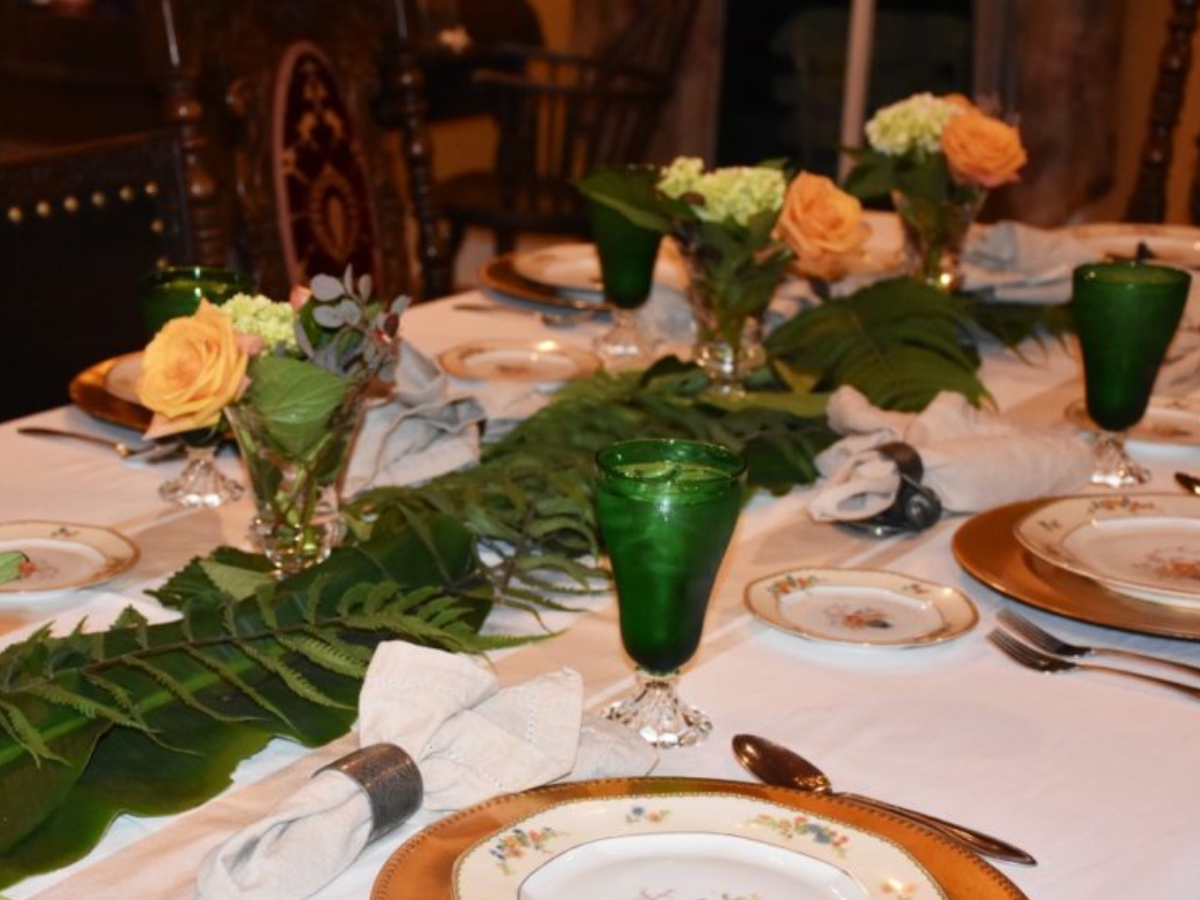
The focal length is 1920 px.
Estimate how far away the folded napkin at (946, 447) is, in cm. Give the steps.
Opposite edges: (816, 458), (1093, 456)
Physical span parallel to the image plane ≈ 21.0 cm
Apparent span = sqrt((1093 - 816)^2 + (458 - 456)^2) = 277 px
Depth = focal length * physical span / apparent span = 1920 * 21.0 / 277 = 145.6 cm
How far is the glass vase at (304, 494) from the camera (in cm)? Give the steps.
Opposite edges: (356, 392), (280, 576)
Physical span parallel to the image plane ≈ 13.3 cm
Apparent span = sqrt((356 - 280)^2 + (576 - 392)^2) = 199 px
Depth = focal length * physical span / apparent span = 1920 * 13.3 / 199 = 128.3 cm
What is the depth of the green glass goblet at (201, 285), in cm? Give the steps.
Opposite edges: (145, 327), (250, 281)
Physical span parallel to the image plane ≈ 8.5 cm
Apparent span = sqrt((250 - 145)^2 + (327 - 281)^2) = 115 px
Depth = focal length * physical span / apparent span = 1920 * 8.5 / 115 = 141.9 cm
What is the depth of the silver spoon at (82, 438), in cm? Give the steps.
Opposite edges: (18, 427), (156, 455)
Physical span parallel to the image plane ≈ 12.1 cm
Apparent span = sqrt((156 - 18)^2 + (455 - 427)^2) = 141 px
Depth = focal length * physical span / apparent span = 1920 * 12.1 / 141 = 164.8 cm
